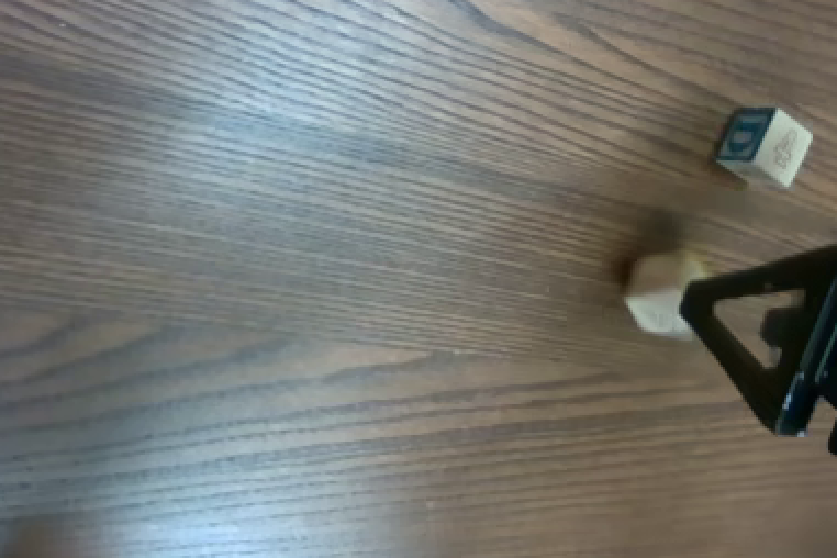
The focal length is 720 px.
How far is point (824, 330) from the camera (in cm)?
23.6
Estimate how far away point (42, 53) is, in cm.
25.0
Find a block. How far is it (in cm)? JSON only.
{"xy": [767, 141], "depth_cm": 35.6}
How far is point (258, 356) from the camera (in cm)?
31.4
